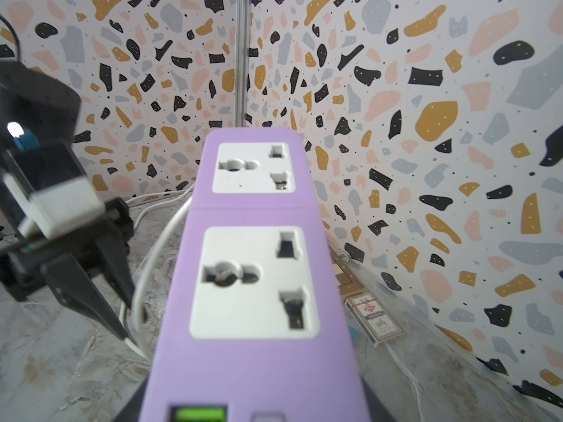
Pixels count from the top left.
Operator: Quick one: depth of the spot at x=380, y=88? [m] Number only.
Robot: 0.490
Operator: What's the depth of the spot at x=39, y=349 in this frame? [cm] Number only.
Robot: 33.0
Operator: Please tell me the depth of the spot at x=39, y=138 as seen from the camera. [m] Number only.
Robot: 0.168
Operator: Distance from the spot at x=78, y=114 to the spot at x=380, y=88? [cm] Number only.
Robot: 50.0
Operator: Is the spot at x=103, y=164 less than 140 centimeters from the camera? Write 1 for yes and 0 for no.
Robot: 1
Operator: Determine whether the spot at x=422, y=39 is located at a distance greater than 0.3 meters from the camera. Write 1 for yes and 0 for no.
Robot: 1
